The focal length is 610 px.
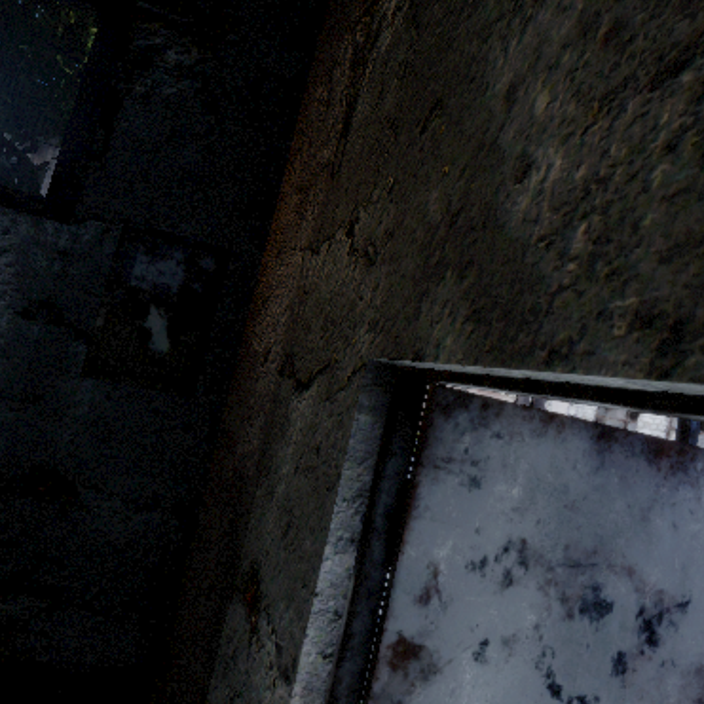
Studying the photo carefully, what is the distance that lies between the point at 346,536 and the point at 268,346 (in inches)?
51.1

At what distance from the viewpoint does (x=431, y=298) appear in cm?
153

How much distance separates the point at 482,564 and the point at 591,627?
42 cm

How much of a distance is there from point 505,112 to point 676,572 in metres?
1.56

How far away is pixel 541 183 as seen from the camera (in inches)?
47.6

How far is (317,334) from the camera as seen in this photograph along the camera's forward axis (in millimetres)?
2277

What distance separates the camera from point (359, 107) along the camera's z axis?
2.48 m

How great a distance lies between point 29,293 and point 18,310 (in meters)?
0.10

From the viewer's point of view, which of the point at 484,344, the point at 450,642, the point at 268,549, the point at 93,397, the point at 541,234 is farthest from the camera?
the point at 93,397

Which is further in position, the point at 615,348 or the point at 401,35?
the point at 401,35

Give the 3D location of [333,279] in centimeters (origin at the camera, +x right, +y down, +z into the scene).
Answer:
(-7, -28, 227)

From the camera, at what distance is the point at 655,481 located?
197 cm

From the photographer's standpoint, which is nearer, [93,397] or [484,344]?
[484,344]

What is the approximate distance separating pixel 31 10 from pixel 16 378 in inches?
211

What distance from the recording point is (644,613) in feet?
6.39

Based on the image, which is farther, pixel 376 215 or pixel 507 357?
pixel 376 215

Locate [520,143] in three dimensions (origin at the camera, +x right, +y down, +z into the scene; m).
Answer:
(0.38, -0.47, 1.31)

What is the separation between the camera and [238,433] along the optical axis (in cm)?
303

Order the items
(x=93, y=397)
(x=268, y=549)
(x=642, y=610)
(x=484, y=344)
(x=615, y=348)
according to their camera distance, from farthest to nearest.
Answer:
(x=93, y=397) → (x=268, y=549) → (x=642, y=610) → (x=484, y=344) → (x=615, y=348)

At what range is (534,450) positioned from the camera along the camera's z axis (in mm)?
1876

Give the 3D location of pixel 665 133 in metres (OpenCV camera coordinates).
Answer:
(0.50, -0.35, 0.94)

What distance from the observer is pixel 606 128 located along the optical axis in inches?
42.0

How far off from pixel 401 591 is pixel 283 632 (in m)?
0.41
